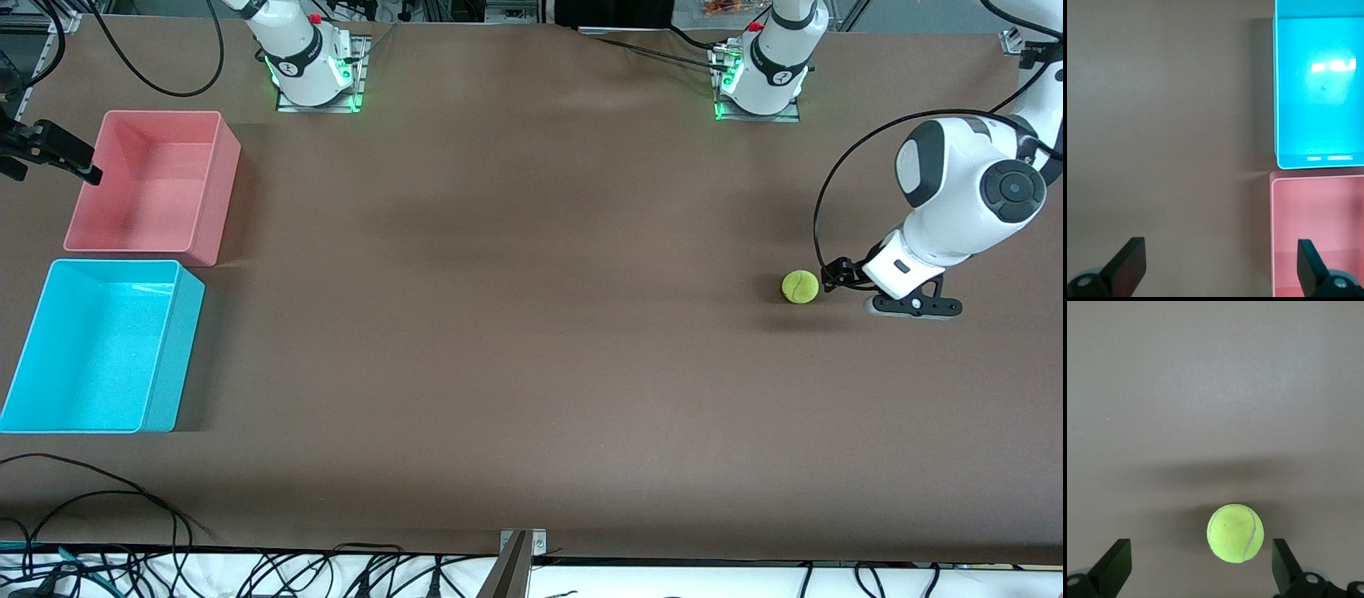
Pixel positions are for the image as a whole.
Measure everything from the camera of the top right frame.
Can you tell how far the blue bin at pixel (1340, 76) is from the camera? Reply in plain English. 21.6 in from the camera.
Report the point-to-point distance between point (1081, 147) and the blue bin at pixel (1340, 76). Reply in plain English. About 23.6 in.
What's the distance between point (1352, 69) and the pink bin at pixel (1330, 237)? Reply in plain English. Best guess: 15.5 in.
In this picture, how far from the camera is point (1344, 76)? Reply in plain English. 21.5 in, roughly.
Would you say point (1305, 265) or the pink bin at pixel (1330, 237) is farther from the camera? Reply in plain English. the pink bin at pixel (1330, 237)
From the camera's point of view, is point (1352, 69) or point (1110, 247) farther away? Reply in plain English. Looks like point (1110, 247).
